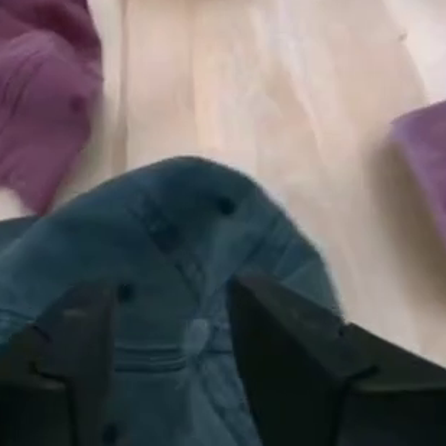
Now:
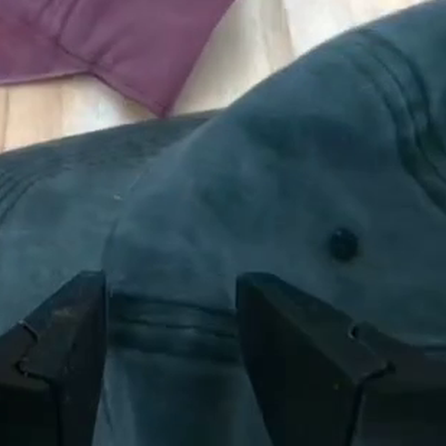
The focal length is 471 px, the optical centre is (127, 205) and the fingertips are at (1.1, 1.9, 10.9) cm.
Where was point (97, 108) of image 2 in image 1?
[5, 205]
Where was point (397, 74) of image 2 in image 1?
[138, 199]
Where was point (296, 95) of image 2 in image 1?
[89, 207]
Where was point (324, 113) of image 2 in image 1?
[105, 217]
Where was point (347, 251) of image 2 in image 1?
[125, 296]
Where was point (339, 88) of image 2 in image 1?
[110, 205]
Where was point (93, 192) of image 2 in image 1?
out of view
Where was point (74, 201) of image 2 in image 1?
out of view
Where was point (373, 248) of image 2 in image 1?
[140, 295]
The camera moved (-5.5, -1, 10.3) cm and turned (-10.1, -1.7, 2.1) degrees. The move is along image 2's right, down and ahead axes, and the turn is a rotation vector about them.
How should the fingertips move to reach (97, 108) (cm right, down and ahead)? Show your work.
In image 1: (5, 205)
Lens distortion: small
With the camera's turn undone = (5, 205) rotated by (10.1, 1.7, -2.1) degrees = (17, 126)
Disparity in x = 17 - 97 = -80 px
Pixels from centre = 17 - 127 = -110 px
Depth = (focal length × move right - pixels from centre × move ahead) / disparity = (471 × (-5.5) - (-110) × 10.3) / (-80) = (-2590.5 - (-1133)) / (-80) = -1457.5 / (-80) = 18.2 cm
Right of the camera = (x - centre x) × depth / focal length = (97 - 127) × 18.2 / 471 = -1.2 cm
Down from the camera = (y - centre y) × depth / focal length = (108 - 205) × 18.2 / 471 = -3.7 cm
From the fingertips = (right, down, depth) - fingertips = (-1.2, -3.7, 18.2) - (1.1, 1.9, 10.9) = (-2.3, -5.6, 7.3) cm
Between the fingers? no
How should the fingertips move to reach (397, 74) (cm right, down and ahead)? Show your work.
In image 1: (138, 199)
Lens distortion: small
With the camera's turn undone = (138, 199) rotated by (10.1, 1.7, -2.1) degrees = (151, 114)
Disparity in x = 151 - 397 = -246 px
Pixels from centre = 151 - 127 = 24 px
Depth = (focal length × move right - pixels from centre × move ahead) / disparity = (471 × (-5.5) - 24 × 10.3) / (-246) = (-2590.5 - 247.2) / (-246) = -2837.7 / (-246) = 11.5 cm
Right of the camera = (x - centre x) × depth / focal length = (397 - 127) × 11.5 / 471 = 6.6 cm
Down from the camera = (y - centre y) × depth / focal length = (74 - 205) × 11.5 / 471 = -3.2 cm
From the fingertips = (right, down, depth) - fingertips = (6.6, -3.2, 11.5) - (1.1, 1.9, 10.9) = (5.5, -5.1, 0.6) cm
Between the fingers? no
